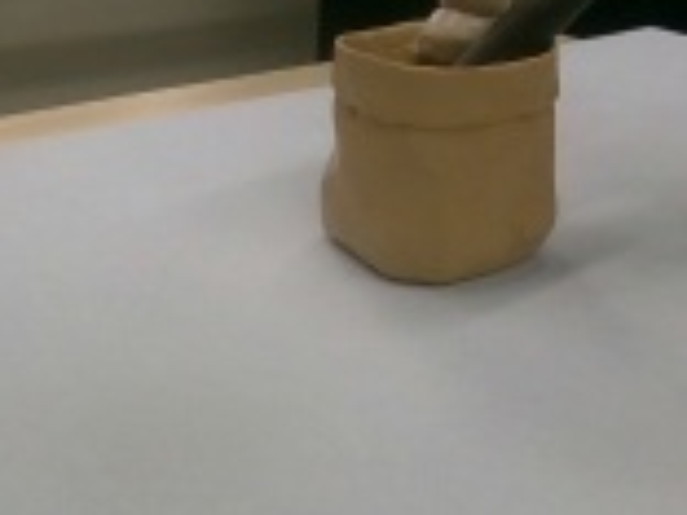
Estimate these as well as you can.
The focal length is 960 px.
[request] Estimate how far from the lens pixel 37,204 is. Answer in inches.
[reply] 14.9 in.
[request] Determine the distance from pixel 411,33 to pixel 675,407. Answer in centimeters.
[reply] 15.9 cm.
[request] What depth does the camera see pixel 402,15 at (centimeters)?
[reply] 144.6 cm.
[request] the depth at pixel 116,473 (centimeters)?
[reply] 23.3 cm.
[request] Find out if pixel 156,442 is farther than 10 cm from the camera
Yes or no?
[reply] Yes.
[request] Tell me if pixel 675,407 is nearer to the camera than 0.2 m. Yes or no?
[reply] No.
